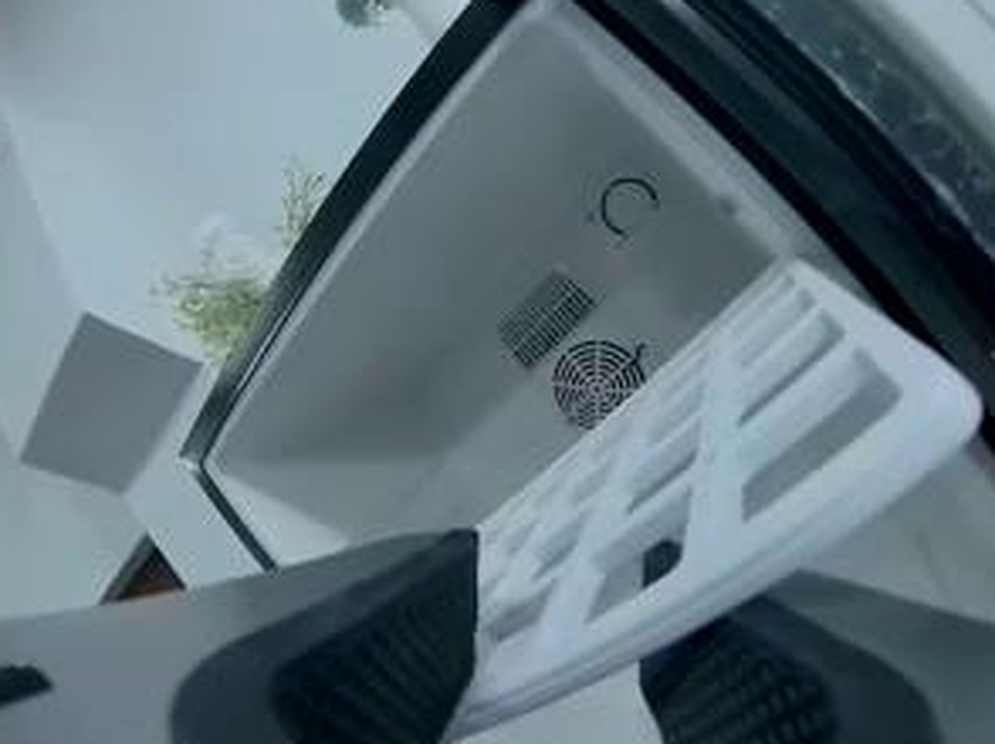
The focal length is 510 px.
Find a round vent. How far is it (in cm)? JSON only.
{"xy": [593, 377], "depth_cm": 41.1}
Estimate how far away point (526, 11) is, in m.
0.187
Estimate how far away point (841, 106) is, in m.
0.118
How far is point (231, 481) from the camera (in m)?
0.310
